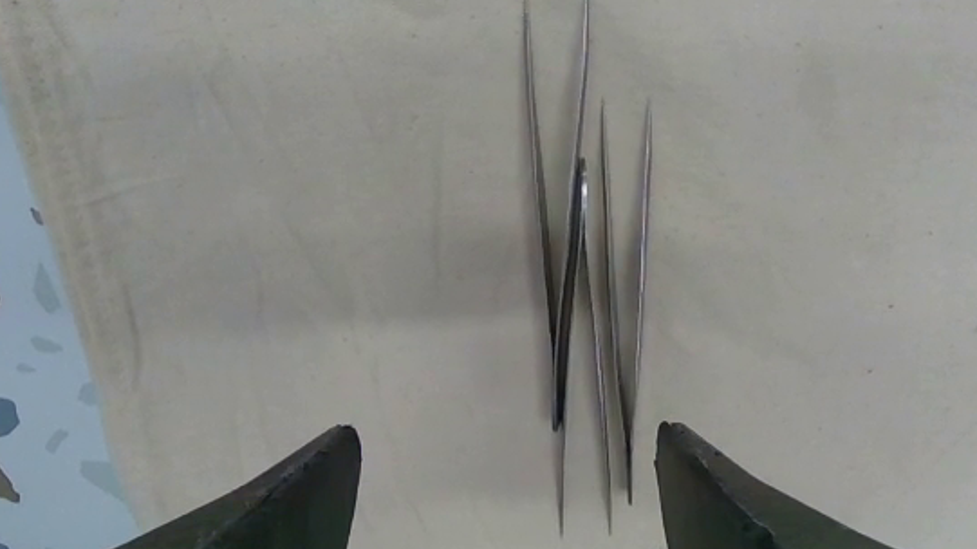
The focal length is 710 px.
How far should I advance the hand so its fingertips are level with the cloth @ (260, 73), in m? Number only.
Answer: 0.094
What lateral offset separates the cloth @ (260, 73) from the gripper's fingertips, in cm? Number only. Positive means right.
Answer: -6.8
